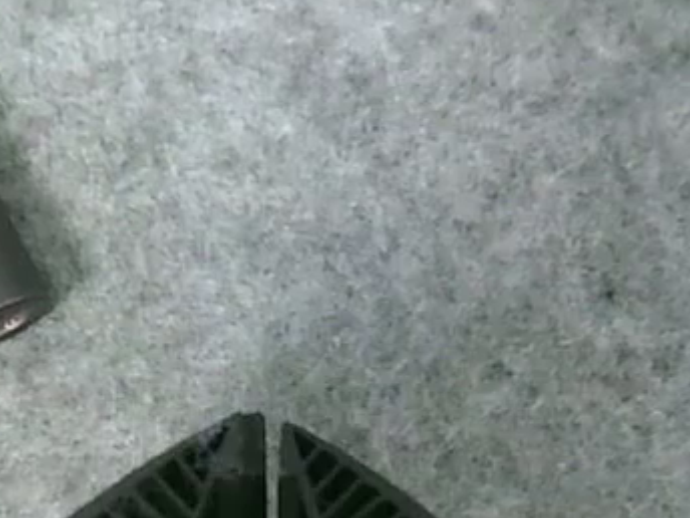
1. Estimate the distance that separates point column 674, row 498 and point column 339, row 380. I need it in cm.
Approximately 5.3 cm.
2. Say the depth of point column 339, row 380. I need it in cm.
Its depth is about 13.9 cm.
3. distance point column 267, row 366 and point column 209, row 324
I need it in cm.
I get 1.1 cm.
4. What's the camera's distance to point column 319, row 448? I need it in cm.
It's about 11.9 cm away.
5. Along the viewing direction, how far away is point column 674, row 498? I need it in cm.
It's 13.4 cm away.
6. Find the distance between point column 209, row 324 and the camera. I need it in cm.
Roughly 14.1 cm from the viewpoint.
